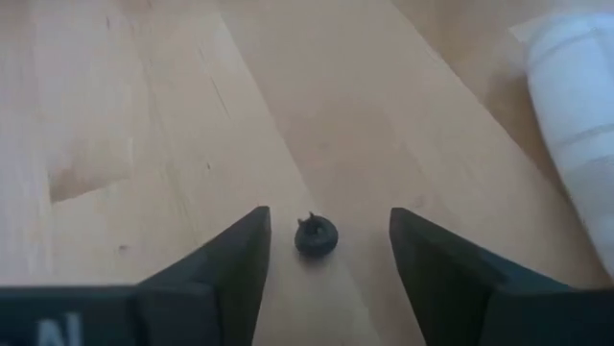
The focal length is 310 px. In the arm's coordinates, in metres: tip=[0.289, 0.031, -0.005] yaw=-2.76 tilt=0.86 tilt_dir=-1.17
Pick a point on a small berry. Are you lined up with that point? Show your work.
Small berry: at (315, 235)
Spot straight below the gripper: (336, 230)
Offset right in the picture ~ -0.008 m
Offset up in the picture ~ -0.001 m
Picture right, in the arm's axes = (cos(yaw), sin(yaw)) = (cos(-2.76), sin(-2.76)) = (-0.928, -0.372)
Picture up, in the arm's axes = (-sin(yaw), cos(yaw)) = (0.372, -0.928)
Move = offset right * picture right + offset up * picture up = -0.008 * (-0.928, -0.372) + (-0.001) * (0.372, -0.928) = (0.007, 0.004) m
Target = tip + move = (0.289, 0.031) + (0.007, 0.004) = (0.296, 0.035) m
Length of the move = sqrt(0.007**2 + 0.004**2) = 0.008 m
Lined up (within 0.02 m)? 0.008 < 0.02, so yes
